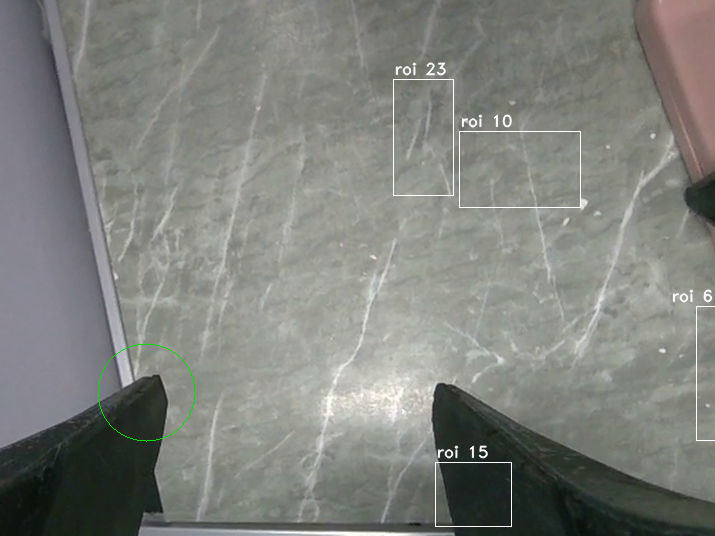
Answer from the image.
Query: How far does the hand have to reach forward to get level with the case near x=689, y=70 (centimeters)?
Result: 21.0 cm.
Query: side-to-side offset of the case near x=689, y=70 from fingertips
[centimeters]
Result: 20.5 cm right.
